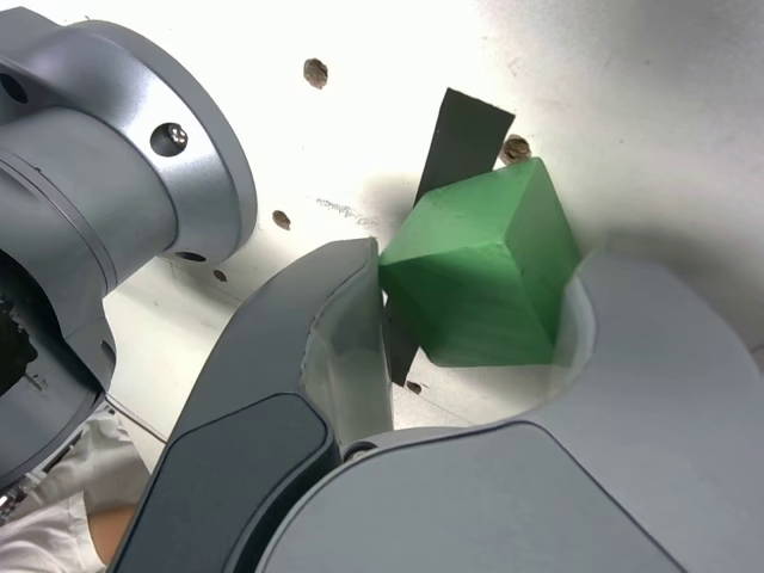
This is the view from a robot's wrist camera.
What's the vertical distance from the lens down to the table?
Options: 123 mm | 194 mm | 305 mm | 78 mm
123 mm
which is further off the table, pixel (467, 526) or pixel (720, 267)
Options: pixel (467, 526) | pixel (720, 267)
pixel (467, 526)
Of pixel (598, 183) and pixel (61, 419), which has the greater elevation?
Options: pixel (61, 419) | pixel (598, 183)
pixel (61, 419)
